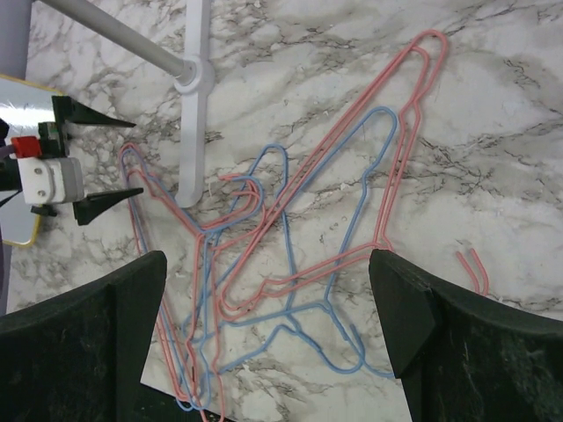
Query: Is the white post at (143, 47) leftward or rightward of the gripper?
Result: Left
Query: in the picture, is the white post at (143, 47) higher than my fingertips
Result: Yes
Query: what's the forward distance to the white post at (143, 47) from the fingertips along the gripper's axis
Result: 33.0 centimetres
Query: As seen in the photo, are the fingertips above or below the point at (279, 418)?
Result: Above
